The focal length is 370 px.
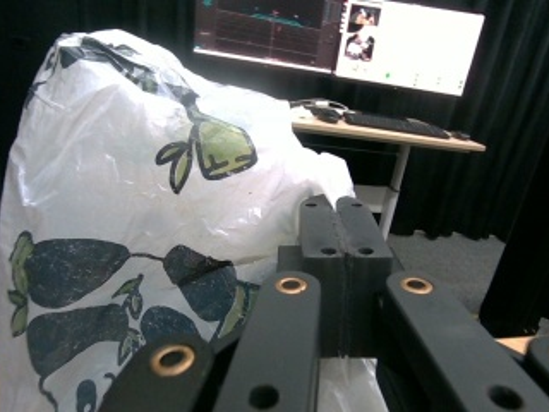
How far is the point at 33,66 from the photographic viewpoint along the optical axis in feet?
3.562

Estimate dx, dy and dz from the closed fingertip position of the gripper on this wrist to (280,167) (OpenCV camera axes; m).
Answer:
(-0.014, -0.019, 0.009)

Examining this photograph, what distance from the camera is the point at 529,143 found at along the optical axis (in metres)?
2.160

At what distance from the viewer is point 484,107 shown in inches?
78.94

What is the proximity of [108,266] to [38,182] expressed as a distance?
0.114ft

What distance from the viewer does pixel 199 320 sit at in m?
0.110

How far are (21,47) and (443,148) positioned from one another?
4.714 feet

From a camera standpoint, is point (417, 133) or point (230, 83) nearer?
point (417, 133)

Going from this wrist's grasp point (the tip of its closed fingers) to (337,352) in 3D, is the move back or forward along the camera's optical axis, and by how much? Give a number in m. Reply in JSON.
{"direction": "back", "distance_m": 0.028}

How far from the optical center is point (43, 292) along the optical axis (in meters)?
0.111

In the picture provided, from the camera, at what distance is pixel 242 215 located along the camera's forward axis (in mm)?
117

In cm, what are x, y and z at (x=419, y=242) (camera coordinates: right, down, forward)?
(88.0, 22.4, 221.1)

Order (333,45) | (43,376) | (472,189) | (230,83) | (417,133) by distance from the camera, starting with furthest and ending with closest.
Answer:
(472,189), (230,83), (333,45), (417,133), (43,376)

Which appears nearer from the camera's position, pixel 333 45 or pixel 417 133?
pixel 417 133

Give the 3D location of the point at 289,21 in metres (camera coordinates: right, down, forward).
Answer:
(0.061, -0.758, 1.522)

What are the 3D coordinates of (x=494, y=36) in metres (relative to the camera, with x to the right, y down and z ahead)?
(1.141, -0.875, 1.855)

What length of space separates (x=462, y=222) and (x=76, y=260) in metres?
2.538

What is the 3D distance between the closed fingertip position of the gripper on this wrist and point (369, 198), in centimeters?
184.1

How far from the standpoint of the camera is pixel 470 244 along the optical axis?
2284mm

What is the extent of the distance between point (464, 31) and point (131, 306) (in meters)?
1.798

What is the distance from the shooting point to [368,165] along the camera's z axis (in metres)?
1.938

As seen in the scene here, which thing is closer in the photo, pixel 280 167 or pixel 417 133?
pixel 280 167

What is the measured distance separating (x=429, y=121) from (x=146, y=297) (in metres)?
2.116

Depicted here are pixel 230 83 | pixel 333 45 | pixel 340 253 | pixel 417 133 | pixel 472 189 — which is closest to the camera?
pixel 340 253

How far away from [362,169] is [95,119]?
190.9 centimetres

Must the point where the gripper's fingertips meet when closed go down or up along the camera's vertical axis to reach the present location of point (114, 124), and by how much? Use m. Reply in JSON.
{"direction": "up", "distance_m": 0.033}

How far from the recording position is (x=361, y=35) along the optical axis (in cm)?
157.7
